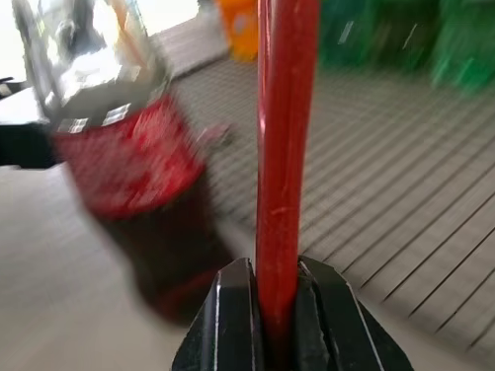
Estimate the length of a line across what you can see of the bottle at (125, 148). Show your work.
True size ≈ 4.8 cm
Edge pixels: (70, 172), (186, 124)
Apparent size = √((186 - 70)² + (172 - 124)²) = 126 px
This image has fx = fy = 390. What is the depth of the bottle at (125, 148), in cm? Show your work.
Distance = focal length × true size / apparent size = 390 × 4.8 / 126 = 14.9 cm
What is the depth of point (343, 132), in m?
0.319
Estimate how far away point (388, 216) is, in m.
0.235
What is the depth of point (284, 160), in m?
0.065
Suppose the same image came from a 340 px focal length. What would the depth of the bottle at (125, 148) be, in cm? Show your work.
Distance = focal length × true size / apparent size = 340 × 4.8 / 126 = 13.0 cm
